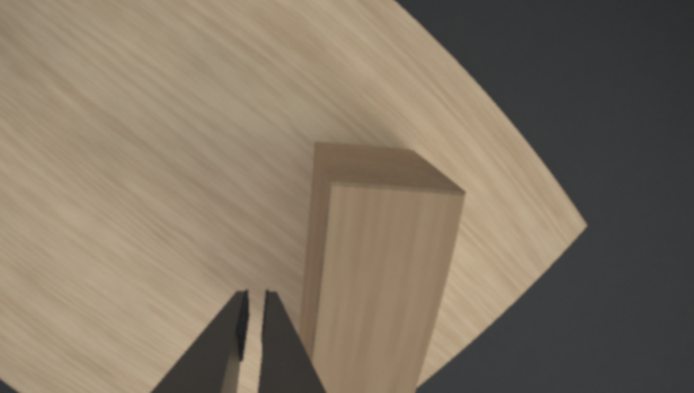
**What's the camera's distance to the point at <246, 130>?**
16.9 centimeters

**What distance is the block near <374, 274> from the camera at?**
12.8 centimeters

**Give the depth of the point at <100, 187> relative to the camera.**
16.7 centimeters

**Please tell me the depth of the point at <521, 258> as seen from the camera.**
20.5 centimeters

